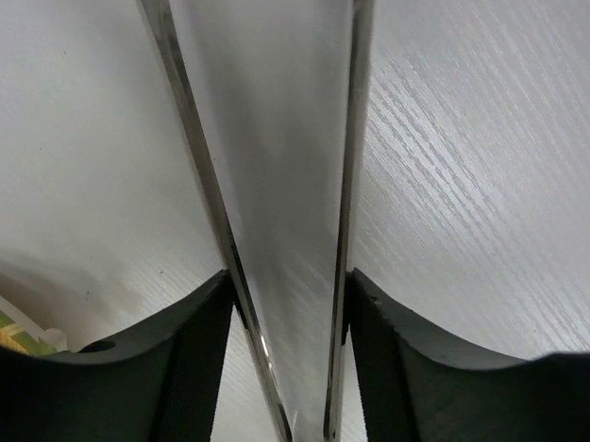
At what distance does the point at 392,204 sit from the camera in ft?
0.46

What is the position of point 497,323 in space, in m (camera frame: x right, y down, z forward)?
(0.084, 0.042, 0.150)

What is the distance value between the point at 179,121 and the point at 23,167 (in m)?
0.07

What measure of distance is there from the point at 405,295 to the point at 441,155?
0.06 m

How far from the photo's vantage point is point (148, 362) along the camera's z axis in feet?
0.21

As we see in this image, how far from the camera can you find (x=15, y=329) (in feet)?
0.46

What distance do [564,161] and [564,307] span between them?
6.0cm

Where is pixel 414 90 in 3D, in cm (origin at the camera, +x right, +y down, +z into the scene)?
(4.1, -4.5, 12.7)

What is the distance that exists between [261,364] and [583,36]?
170mm

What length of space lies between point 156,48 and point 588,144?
15.5 cm

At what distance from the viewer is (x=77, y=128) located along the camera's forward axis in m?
0.14

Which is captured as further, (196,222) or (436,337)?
(196,222)

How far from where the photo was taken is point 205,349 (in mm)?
102

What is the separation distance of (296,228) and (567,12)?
114mm

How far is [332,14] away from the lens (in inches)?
4.79

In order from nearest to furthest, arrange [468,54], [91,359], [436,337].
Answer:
[91,359] < [436,337] < [468,54]

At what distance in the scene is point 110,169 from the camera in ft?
0.47

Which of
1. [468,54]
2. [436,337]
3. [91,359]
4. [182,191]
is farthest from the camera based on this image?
[182,191]

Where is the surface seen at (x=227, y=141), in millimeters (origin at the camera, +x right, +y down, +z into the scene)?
(-25, -29, 136)

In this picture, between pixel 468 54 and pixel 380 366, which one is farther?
pixel 468 54

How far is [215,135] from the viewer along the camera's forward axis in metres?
0.14

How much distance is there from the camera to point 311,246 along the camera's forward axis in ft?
0.48
